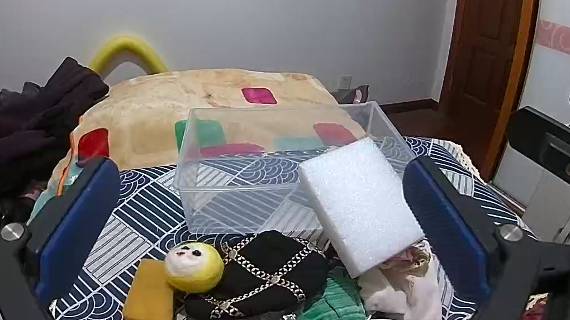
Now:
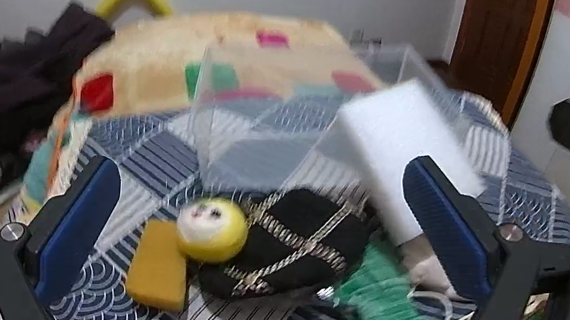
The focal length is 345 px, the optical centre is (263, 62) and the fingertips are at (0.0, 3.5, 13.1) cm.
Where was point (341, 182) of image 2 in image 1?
[310, 226]
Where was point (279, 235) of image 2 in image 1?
[251, 270]
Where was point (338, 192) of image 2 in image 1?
[307, 234]
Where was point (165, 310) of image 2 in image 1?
out of view
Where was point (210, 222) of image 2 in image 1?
[192, 260]
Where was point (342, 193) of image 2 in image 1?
[311, 235]
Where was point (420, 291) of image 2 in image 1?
[377, 317]
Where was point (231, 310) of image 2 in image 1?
out of view
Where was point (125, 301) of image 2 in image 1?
out of view
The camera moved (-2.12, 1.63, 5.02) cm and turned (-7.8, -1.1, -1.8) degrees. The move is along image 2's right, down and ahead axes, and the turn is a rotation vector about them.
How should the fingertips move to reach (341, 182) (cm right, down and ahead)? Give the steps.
In image 1: (310, 226)
Lens distortion: large, but it mostly cancels out here
Corrected for the turn = (310, 226) rotated by (7.8, 1.1, 1.8) degrees = (310, 173)
Shift in x = 310 − 341 = -31 px
Pixels from centre = 310 − 263 = 47 px
Depth = (focal length × move right − pixels from centre × move ahead) ÷ shift = (345 × (-2.12) − 47 × 5.02) ÷ (-31) = (-731.4 − 235.94) ÷ (-31) = -967.34 ÷ (-31) = 31.2 cm
Right of the camera ≈ 7.5 cm
Down from the camera ≈ 11.7 cm
Offset = (right, down, depth) − fingertips = (7.5, 11.7, 31.2) − (0.0, 3.5, 13.1) = (7.5, 8.2, 18.1) cm
Would closing now pinch that exact spot? no
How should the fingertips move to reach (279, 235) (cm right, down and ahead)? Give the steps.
In image 1: (251, 270)
Lens distortion: too large to triangulate
Depth ≈ 21.9 cm
Right of the camera ≈ 1.1 cm
Down from the camera ≈ 12.2 cm
Offset = (right, down, depth) − fingertips = (1.1, 12.2, 21.9) − (0.0, 3.5, 13.1) = (1.1, 8.7, 8.8) cm
Would closing now pinch that exact spot? no
